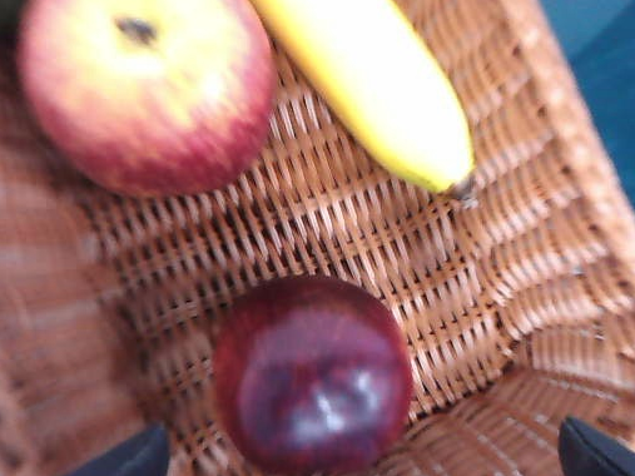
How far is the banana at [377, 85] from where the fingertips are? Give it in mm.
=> Approximately 116 mm.
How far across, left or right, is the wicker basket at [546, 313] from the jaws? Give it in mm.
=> Best guess: 65 mm to the right.
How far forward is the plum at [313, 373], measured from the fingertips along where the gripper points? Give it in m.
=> About 0.031 m.
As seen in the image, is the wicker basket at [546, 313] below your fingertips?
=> No.
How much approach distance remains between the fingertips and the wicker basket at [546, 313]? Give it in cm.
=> Around 8.8 cm forward.
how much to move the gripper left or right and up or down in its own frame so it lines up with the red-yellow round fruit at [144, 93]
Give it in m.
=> It's 0.058 m to the left and 0.069 m up in the gripper's frame.
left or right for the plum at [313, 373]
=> Looks like left.
